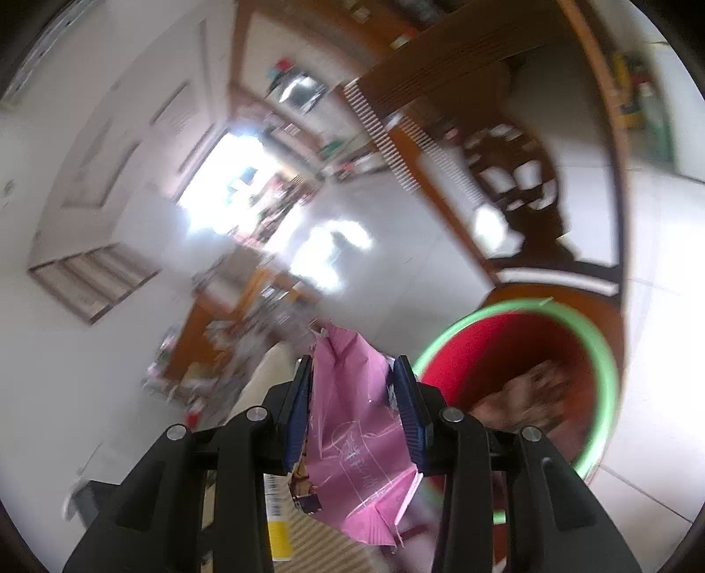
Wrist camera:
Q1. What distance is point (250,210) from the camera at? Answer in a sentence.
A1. The camera is 15.6 ft from point (250,210).

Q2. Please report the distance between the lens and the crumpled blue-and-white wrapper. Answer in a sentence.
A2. I can't spot any crumpled blue-and-white wrapper.

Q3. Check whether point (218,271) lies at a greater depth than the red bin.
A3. yes

